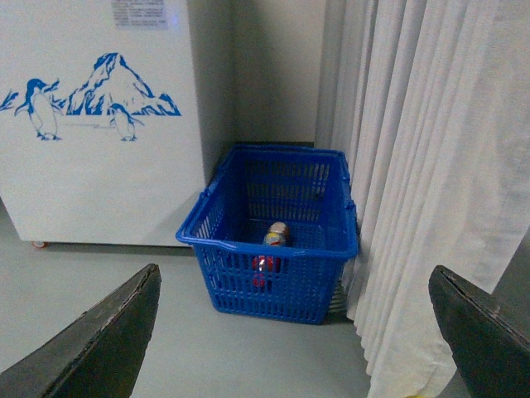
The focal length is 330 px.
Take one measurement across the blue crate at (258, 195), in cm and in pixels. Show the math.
Real span ≈ 33.7 cm
Edge pixels: (184, 221), (357, 241)
Span in the image = sqrt((357 - 184)^2 + (241 - 221)^2) = 174 px
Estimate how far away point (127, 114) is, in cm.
68.2
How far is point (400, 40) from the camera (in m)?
0.443
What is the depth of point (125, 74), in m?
0.641
